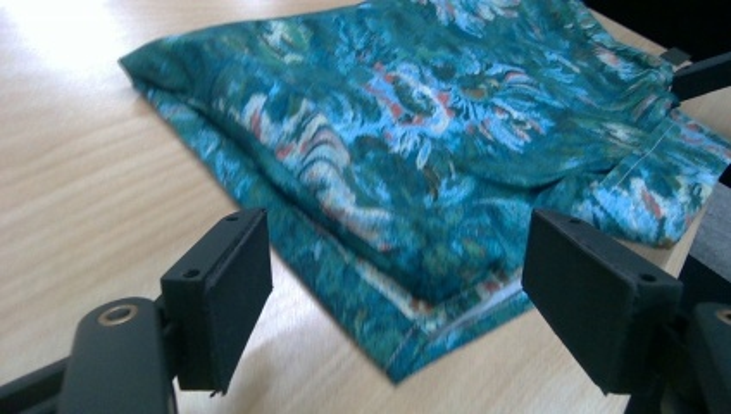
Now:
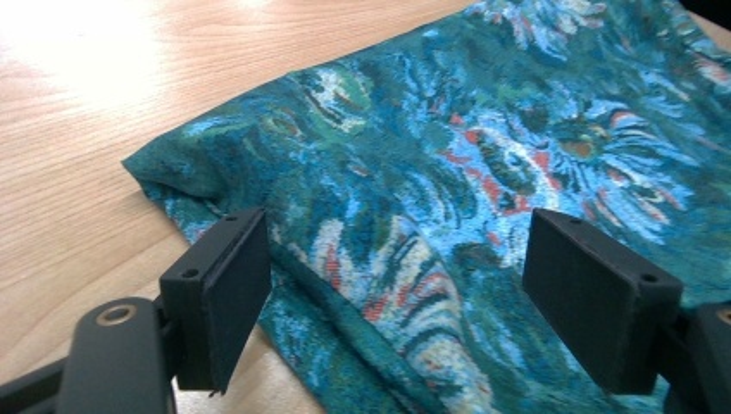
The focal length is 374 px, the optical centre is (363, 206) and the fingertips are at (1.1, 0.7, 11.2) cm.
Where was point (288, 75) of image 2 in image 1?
[246, 21]
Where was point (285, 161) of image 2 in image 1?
[231, 59]
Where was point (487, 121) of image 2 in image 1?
[403, 70]
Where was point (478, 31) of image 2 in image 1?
[405, 8]
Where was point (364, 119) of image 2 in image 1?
[302, 57]
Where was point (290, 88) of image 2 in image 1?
[245, 28]
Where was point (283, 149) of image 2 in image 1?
[231, 52]
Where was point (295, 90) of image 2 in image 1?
[249, 30]
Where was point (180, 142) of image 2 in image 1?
[160, 46]
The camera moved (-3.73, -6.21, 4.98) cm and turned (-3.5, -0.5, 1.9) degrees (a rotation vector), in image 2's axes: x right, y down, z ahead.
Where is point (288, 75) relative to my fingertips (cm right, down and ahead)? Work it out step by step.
Same point in image 1: (246, 21)
Lens distortion: small
Without the rotation = (246, 21) rotated by (3.5, 0.5, -1.9) degrees = (239, -4)
Shift in y = -4 − 75 = -79 px
Pixels from centre = -4 − 206 = -210 px
Depth = (focal length × move down − pixels from centre × move ahead) ÷ shift = (374 × (-6.21) − (-210) × 4.98) ÷ (-79) = (-2322.54 − (-1045.8)) ÷ (-79) = -1276.74 ÷ (-79) = 16.2 cm
Right of the camera = (x − centre x) × depth ÷ focal length = (288 − 363) × 16.2 ÷ 374 = -3.2 cm
Down from the camera = (y − centre y) × depth ÷ focal length = (75 − 206) × 16.2 ÷ 374 = -5.7 cm
From the fingertips = (right, down, depth) − fingertips = (-3.2, -5.7, 16.2) − (1.1, 0.7, 11.2) = (-4.3, -6.4, 5.0) cm
Would the fingertips close on that exact spot? no
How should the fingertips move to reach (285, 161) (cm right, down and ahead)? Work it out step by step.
Same point in image 1: (231, 59)
Lens distortion: small
Without the rotation = (231, 59) rotated by (3.5, 0.5, -1.9) degrees = (226, 37)
Shift in y = 37 − 161 = -124 px
Pixels from centre = 37 − 206 = -169 px
Depth = (focal length × move down − pixels from centre × move ahead) ÷ shift = (374 × (-6.21) − (-169) × 4.98) ÷ (-124) = (-2322.54 − (-841.62)) ÷ (-124) = -1480.92 ÷ (-124) = 11.9 cm
Right of the camera = (x − centre x) × depth ÷ focal length = (285 − 363) × 11.9 ÷ 374 = -2.5 cm
Down from the camera = (y − centre y) × depth ÷ focal length = (161 − 206) × 11.9 ÷ 374 = -1.4 cm
From the fingertips = (right, down, depth) − fingertips = (-2.5, -1.4, 11.9) − (1.1, 0.7, 11.2) = (-3.6, -2.1, 0.7) cm
Would the fingertips close on that exact spot? maybe
